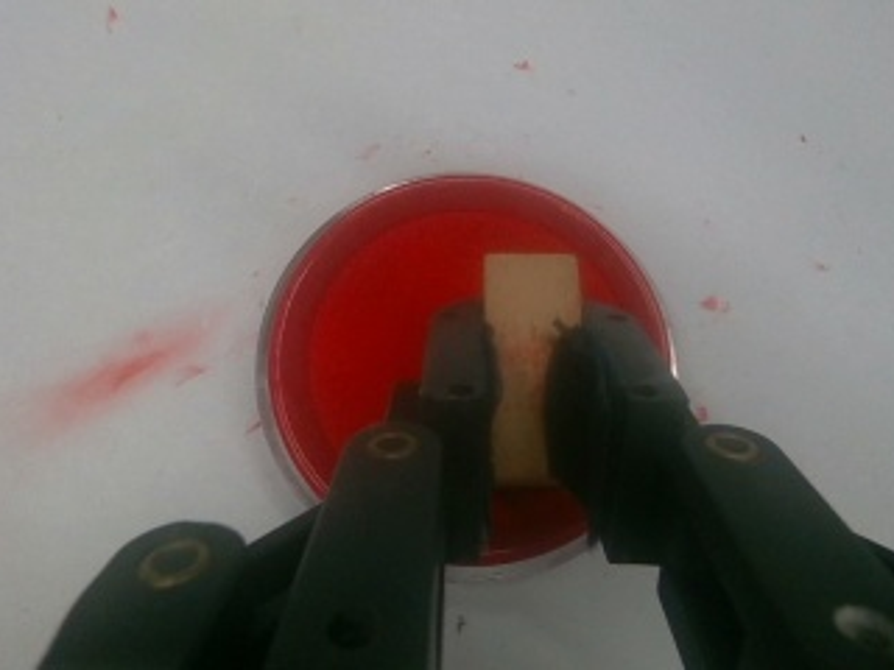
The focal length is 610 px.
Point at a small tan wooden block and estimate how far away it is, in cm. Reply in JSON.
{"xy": [532, 280], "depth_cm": 9.3}
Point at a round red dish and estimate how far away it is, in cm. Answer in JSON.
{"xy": [389, 263], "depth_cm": 12.0}
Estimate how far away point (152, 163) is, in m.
0.136
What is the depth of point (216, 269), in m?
0.130
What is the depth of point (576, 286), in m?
0.093
